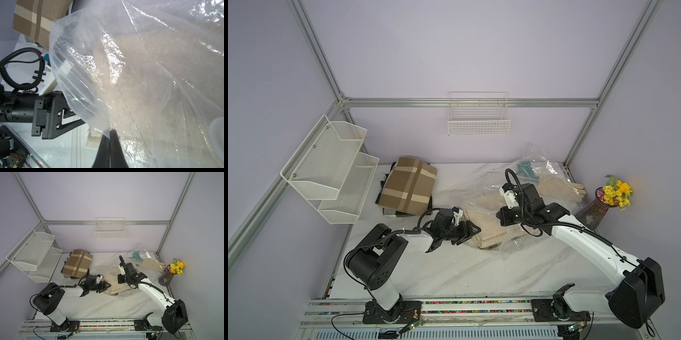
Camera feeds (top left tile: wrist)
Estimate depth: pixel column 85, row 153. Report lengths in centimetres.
27.4 centimetres from the camera.
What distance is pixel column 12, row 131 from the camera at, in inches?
I'd estimate 14.8 inches.
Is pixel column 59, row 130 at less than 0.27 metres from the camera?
yes
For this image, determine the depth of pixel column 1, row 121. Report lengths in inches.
6.8 inches, roughly.
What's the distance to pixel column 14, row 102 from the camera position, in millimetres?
169 millimetres, roughly.
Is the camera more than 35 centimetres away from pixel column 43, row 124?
no
